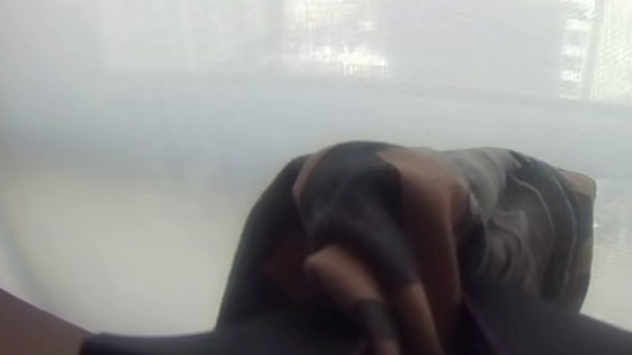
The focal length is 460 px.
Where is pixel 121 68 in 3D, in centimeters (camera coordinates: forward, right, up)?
(43.6, -20.5, 10.6)

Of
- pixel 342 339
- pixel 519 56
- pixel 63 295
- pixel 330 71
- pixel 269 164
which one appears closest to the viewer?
pixel 342 339

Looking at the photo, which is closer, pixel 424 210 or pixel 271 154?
pixel 424 210

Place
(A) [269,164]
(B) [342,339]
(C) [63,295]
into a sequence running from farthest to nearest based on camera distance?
(C) [63,295] → (A) [269,164] → (B) [342,339]

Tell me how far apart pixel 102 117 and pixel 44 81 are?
110 mm

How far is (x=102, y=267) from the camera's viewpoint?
55.6cm

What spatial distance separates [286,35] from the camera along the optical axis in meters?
0.356

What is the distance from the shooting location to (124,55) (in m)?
0.426

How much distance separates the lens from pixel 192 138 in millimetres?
445

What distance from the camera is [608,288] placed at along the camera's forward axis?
0.375 metres

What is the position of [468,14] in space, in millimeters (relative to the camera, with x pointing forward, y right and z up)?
(297, 104, 116)

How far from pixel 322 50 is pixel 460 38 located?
0.108 meters

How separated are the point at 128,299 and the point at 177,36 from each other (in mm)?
303

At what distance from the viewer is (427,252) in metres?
0.075

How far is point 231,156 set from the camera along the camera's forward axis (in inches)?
17.29

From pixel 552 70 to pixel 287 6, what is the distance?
207 mm

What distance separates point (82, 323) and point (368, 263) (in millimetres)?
515

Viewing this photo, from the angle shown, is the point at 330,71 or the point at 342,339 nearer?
the point at 342,339

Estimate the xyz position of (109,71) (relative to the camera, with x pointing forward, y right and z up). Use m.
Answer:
(0.444, -0.223, 0.105)

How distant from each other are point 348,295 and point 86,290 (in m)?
0.555

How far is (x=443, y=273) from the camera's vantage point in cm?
7.5

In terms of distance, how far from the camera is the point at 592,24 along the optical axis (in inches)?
10.49
